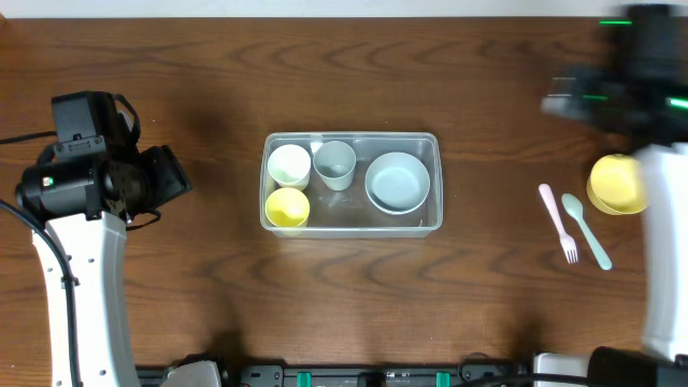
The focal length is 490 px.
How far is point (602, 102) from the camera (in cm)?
56.3
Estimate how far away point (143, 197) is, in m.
0.569
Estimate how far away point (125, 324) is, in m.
0.436
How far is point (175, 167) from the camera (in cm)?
63.5
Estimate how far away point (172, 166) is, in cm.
63.4
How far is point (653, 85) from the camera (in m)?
0.476
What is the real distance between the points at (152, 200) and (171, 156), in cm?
6.6
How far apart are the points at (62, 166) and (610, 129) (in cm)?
60.7
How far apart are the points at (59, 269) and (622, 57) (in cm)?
57.8
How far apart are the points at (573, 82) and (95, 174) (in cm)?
55.9
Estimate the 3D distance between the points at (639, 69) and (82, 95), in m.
0.556
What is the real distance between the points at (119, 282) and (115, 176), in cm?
9.7
